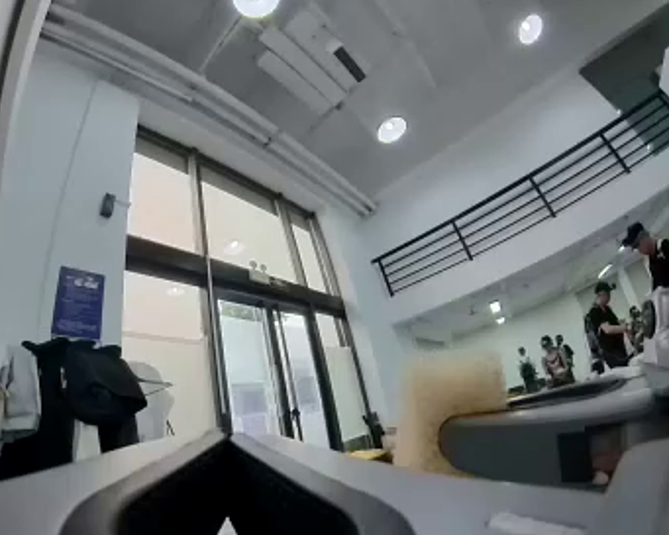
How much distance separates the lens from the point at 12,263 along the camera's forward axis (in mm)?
1012

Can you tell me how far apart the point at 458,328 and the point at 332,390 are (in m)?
4.193

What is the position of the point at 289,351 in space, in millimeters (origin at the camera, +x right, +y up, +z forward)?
(-495, -996, 3406)

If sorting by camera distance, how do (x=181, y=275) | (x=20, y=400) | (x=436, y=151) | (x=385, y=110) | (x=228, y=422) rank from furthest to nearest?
(x=436, y=151) > (x=385, y=110) > (x=181, y=275) > (x=228, y=422) > (x=20, y=400)

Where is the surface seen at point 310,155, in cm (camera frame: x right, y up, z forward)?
(-31.4, 182.8, 479.5)

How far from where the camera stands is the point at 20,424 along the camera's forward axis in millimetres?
609

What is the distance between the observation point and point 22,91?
32.94 inches

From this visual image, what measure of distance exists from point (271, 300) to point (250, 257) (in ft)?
2.034

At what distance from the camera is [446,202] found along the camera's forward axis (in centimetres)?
601.3

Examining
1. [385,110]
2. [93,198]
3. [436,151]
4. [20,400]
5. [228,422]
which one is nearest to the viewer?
[20,400]

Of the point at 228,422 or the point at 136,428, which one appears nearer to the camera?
the point at 136,428

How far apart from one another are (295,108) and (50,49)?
3636 mm

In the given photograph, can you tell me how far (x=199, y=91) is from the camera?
3153 millimetres

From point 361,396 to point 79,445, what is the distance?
161.66 inches

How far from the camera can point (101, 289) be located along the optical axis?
57.56 inches

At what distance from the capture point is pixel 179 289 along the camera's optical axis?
8.157 ft

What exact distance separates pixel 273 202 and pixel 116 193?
311.8 cm

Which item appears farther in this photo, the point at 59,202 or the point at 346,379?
the point at 346,379

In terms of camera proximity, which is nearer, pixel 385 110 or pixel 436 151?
pixel 385 110

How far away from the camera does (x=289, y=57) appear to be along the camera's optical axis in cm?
365.7

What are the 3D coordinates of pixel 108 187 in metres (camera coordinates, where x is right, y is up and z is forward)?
(-1.721, 0.696, 1.836)

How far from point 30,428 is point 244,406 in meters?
2.018

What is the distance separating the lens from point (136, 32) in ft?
8.603
